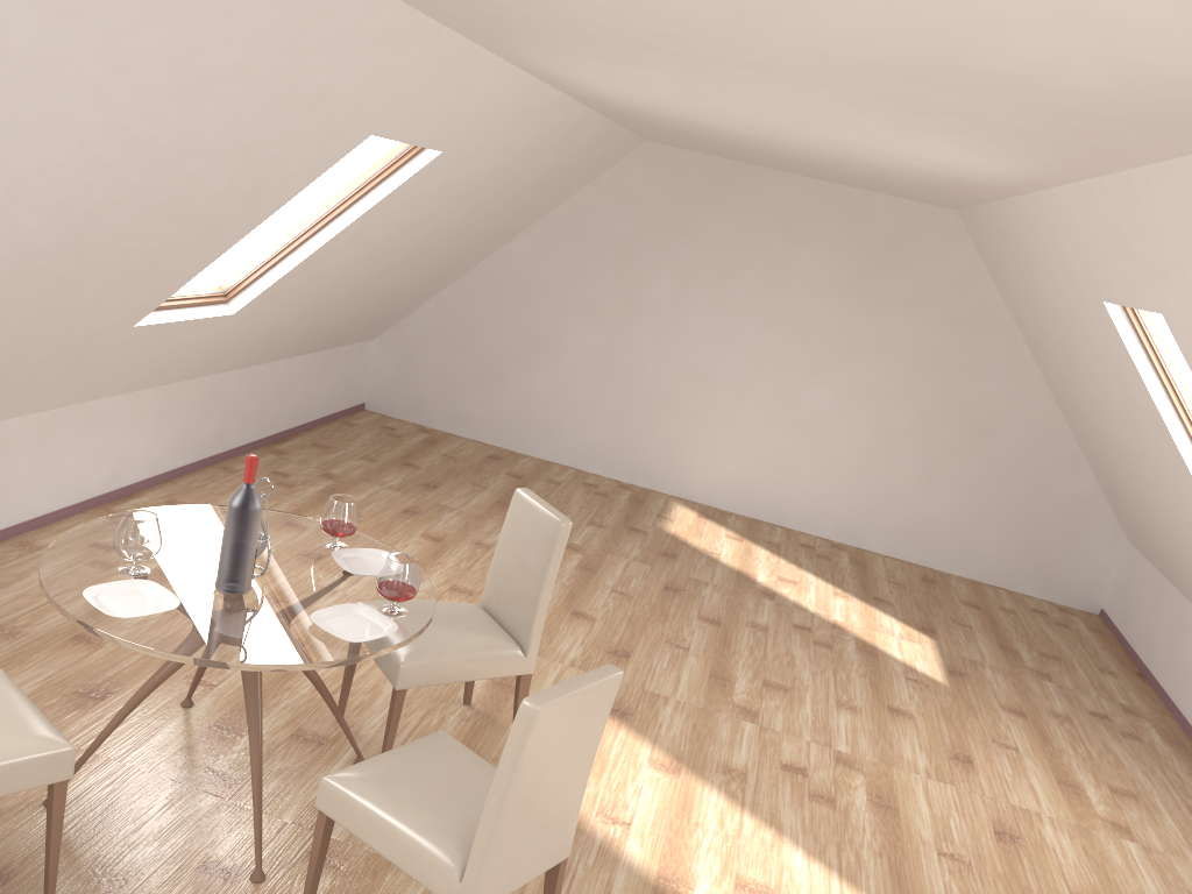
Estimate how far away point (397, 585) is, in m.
3.182
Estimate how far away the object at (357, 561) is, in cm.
355.9
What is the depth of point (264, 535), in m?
3.228
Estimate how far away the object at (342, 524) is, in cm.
365.0
